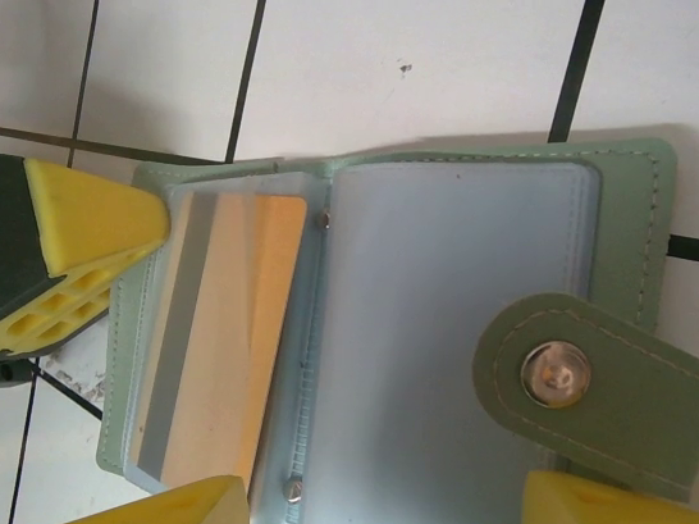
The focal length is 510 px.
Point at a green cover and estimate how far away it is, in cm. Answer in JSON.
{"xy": [639, 425], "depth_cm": 8.2}
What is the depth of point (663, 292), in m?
0.094
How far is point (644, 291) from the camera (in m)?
0.089
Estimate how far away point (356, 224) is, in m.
0.119
